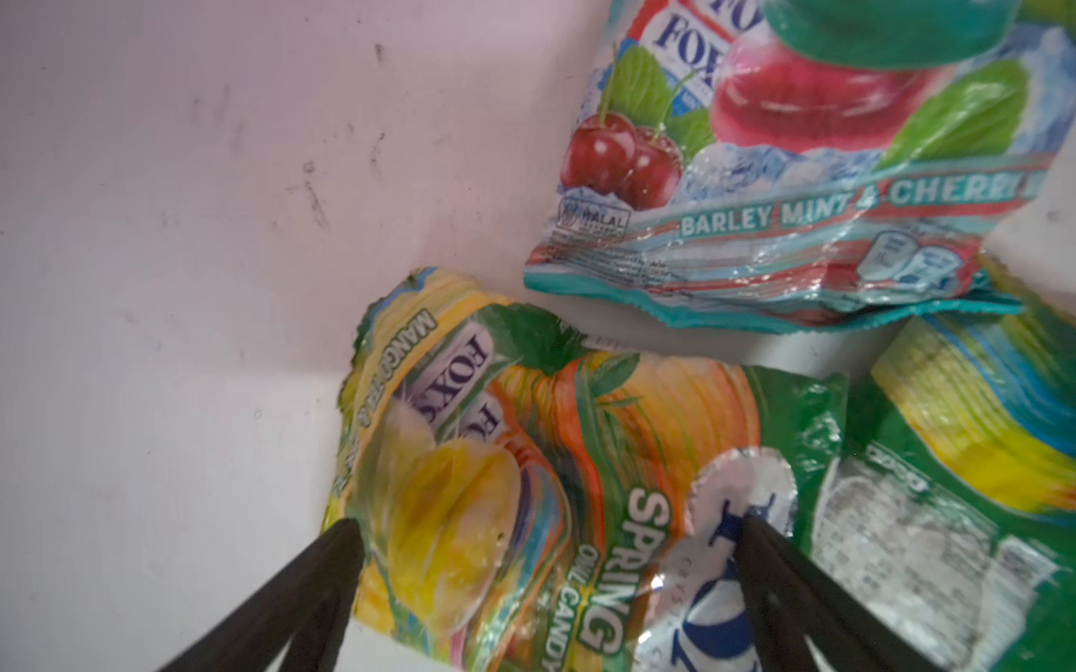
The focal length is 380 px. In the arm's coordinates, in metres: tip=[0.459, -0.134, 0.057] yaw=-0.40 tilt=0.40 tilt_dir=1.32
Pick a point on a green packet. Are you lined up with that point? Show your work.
Green packet: at (943, 533)
Going straight down, the gripper lands at: (538, 547)
Gap right in the picture ≈ 0.112 m
Gap up in the picture ≈ -0.004 m
Picture right, in the arm's axes = (cos(yaw), sin(yaw)) = (cos(-0.40), sin(-0.40)) = (0.921, -0.389)
Picture up, in the arm's axes = (-sin(yaw), cos(yaw)) = (0.389, 0.921)
Move = gap right × picture right + gap up × picture up = 0.112 × (0.921, -0.389) + (-0.004) × (0.389, 0.921) = (0.102, -0.047) m
Goal = tip + move = (0.459, -0.134) + (0.102, -0.047) = (0.561, -0.181) m
Distance to move = √(0.102² + (-0.047)²) = 0.112 m
Lined up (within 0.02 m)? 0.112 ≥ 0.02, so no
